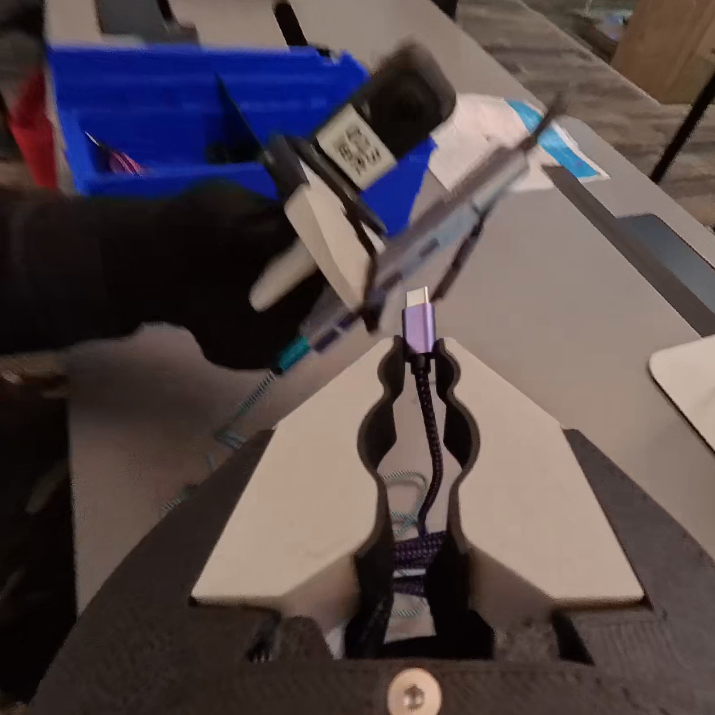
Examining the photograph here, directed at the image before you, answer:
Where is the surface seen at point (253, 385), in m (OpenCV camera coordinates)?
(-0.076, 0.025, 0.366)

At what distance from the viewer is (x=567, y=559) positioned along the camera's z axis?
6.3cm

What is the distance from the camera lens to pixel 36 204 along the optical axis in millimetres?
283

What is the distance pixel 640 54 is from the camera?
112.02 inches

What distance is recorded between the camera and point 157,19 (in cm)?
84.0

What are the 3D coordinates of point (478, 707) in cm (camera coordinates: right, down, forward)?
(1.3, 3.8, 4.5)

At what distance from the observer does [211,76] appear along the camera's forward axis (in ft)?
1.67

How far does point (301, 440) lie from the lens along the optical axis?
0.09 metres

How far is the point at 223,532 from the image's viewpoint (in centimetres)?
7.4

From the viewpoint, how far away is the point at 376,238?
0.25m

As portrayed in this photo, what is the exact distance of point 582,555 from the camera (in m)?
0.06
